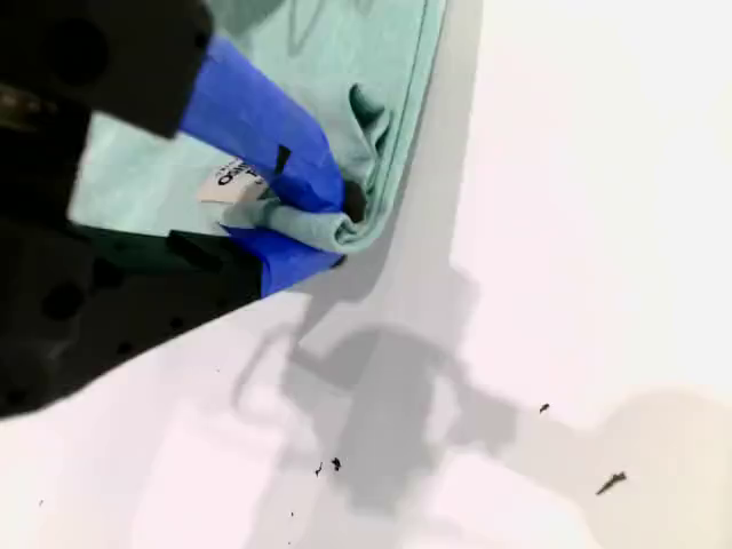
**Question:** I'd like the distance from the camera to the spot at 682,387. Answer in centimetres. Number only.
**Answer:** 10

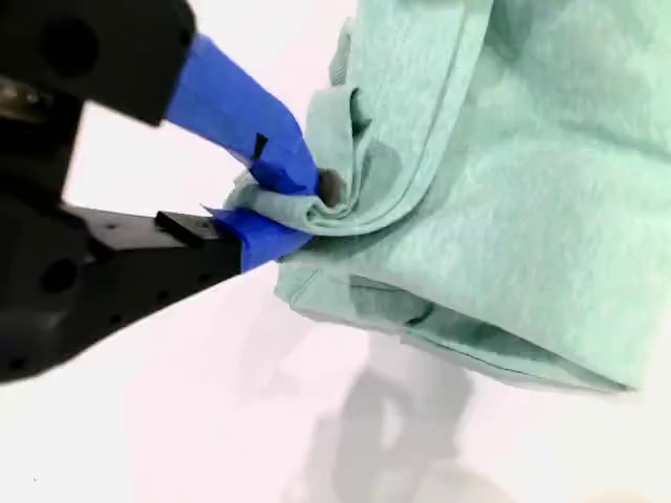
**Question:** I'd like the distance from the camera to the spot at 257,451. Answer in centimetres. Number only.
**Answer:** 20

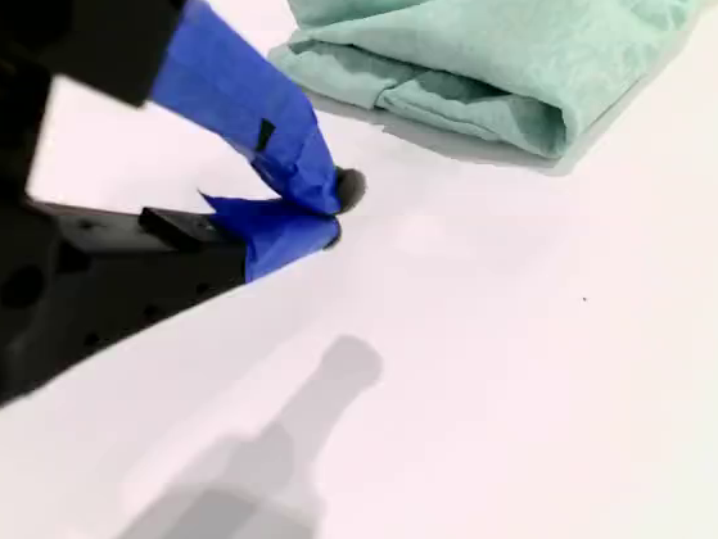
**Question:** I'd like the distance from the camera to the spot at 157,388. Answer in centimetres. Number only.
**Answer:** 18

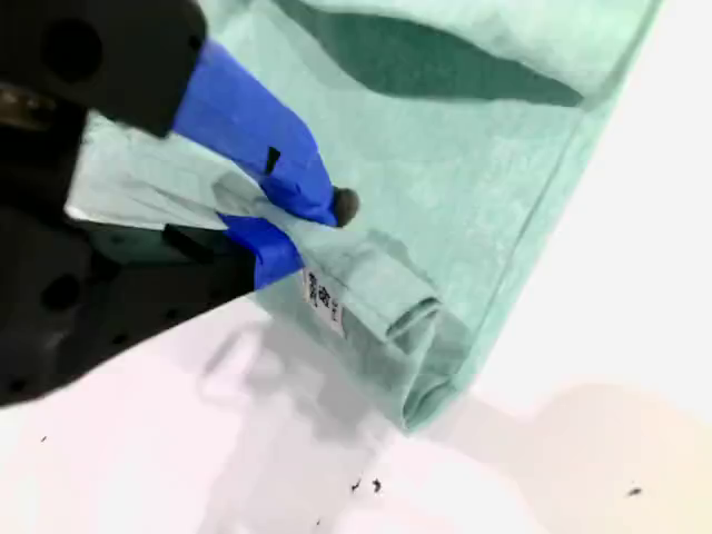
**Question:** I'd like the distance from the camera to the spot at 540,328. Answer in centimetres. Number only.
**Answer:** 12

